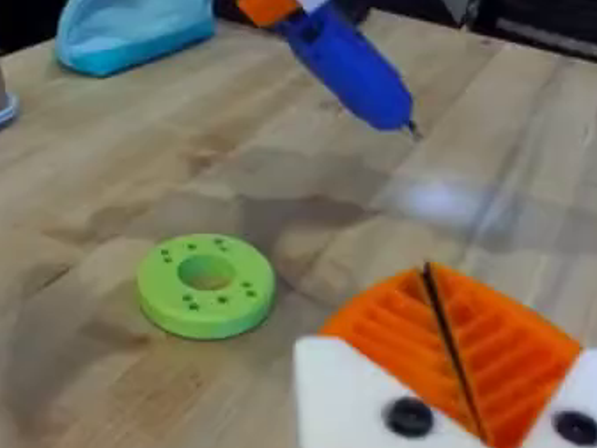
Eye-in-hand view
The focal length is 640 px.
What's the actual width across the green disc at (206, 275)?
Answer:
about 3.3 inches
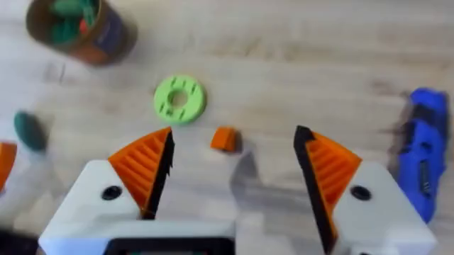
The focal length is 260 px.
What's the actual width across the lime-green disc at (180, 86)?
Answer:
about 3.5 inches
